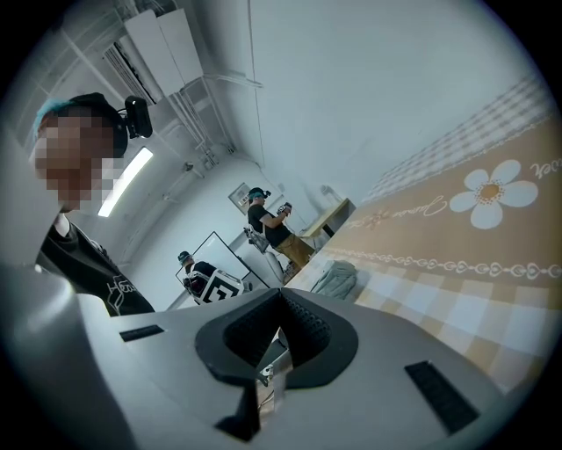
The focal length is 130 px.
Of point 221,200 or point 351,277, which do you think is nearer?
point 351,277

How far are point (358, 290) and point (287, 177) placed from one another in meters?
2.00

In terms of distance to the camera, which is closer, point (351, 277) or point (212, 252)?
point (351, 277)

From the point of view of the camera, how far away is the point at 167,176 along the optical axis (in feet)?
6.87

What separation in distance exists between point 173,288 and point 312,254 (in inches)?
117.34

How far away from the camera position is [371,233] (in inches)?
14.50

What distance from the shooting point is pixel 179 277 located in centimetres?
194.0

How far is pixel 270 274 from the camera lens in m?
2.51

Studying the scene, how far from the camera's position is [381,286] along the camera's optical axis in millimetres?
197

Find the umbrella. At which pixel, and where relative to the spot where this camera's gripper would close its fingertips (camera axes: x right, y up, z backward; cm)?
(335, 279), offset (12.2, -6.6, -14.4)

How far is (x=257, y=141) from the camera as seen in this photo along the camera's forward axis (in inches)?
71.92

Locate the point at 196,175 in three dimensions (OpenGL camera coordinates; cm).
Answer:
(-182.0, 102.4, -250.7)

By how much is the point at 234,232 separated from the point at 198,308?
2604 millimetres

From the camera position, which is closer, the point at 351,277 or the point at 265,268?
the point at 351,277

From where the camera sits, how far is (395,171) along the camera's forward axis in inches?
21.59

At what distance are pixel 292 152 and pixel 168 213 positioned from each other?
2837 millimetres

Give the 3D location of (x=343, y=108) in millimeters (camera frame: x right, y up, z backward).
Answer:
(397, 715, -632)

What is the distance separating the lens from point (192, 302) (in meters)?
2.24
